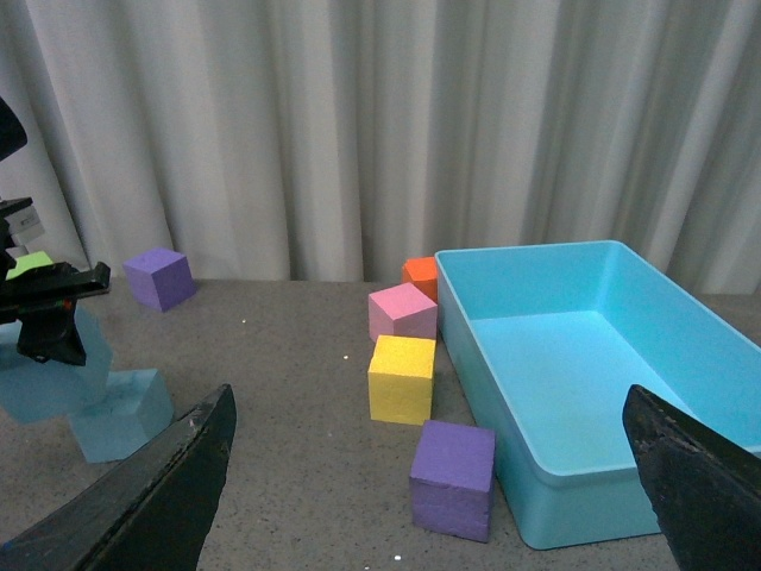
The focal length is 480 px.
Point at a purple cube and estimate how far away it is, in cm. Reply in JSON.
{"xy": [159, 278], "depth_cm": 62.8}
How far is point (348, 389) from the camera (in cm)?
50.9
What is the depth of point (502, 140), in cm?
64.1
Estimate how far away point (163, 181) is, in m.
0.673
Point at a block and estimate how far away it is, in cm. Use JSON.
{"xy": [453, 464], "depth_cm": 34.9}
